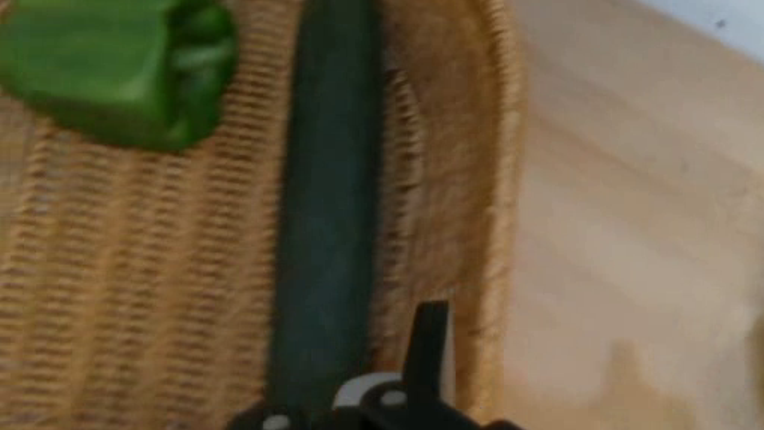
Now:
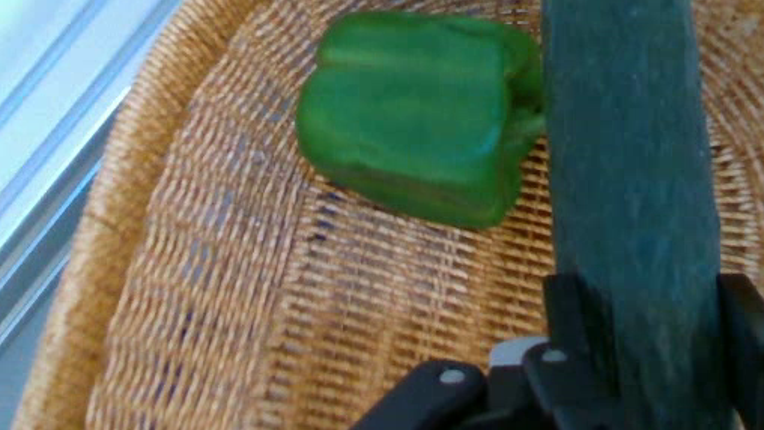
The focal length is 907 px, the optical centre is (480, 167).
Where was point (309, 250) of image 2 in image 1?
[35, 184]
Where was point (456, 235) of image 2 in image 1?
[165, 161]
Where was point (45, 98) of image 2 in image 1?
out of view
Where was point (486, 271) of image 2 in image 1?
[193, 190]
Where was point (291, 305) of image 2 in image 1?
[19, 233]
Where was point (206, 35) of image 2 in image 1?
out of view
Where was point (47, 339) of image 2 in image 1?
out of view
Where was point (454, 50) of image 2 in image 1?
out of view
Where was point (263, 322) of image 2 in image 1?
out of view
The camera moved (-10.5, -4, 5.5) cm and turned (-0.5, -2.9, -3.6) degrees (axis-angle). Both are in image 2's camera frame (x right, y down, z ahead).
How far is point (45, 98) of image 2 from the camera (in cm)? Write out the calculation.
In image 1: out of view, so can't triangulate
Depth by eye ~ 40.3 cm
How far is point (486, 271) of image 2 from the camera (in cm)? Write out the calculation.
In image 1: (193, 190)
Lens distortion: small
Without the rotation = (193, 190) rotated by (0.5, 2.9, 3.6) degrees = (242, 165)
Disparity in x = 242 - 486 = -244 px
Pixels from centre = 242 - 480 = -238 px
Depth = (focal length * move right - pixels from centre * move ahead) / disparity = (907 * (-10.5) - (-238) * 5.5) / (-244) = (-9523.5 - (-1309)) / (-244) = -8214.5 / (-244) = 33.7 cm
